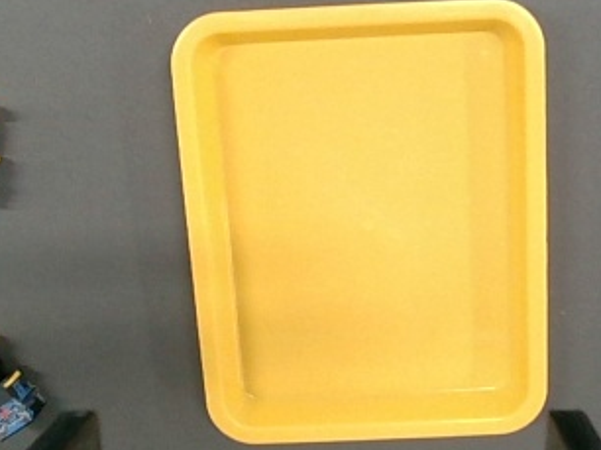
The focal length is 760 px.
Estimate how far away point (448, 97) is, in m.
0.571
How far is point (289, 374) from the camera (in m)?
0.617
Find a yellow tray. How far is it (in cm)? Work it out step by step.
Pixel: (364, 142)
Endpoints: (355, 7), (376, 437)
Size in pixels = sqrt((376 - 355)^2 + (437 - 7)^2) = 431 px
True size: about 33.3 cm
Depth = focal length * true size / size in pixels = 760 * 33.3 / 431 = 58.7 cm
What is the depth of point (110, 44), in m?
0.573
